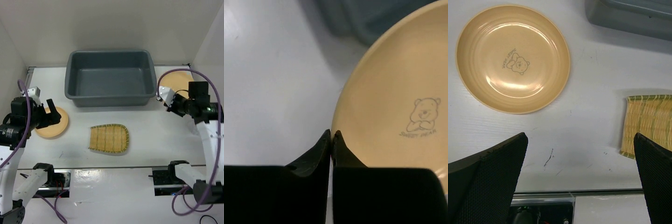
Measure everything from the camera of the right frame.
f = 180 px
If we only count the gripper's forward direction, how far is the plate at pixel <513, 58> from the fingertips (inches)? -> Roughly 8.7in ahead of the tips.
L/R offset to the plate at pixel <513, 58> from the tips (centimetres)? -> Should be 13.6cm left.
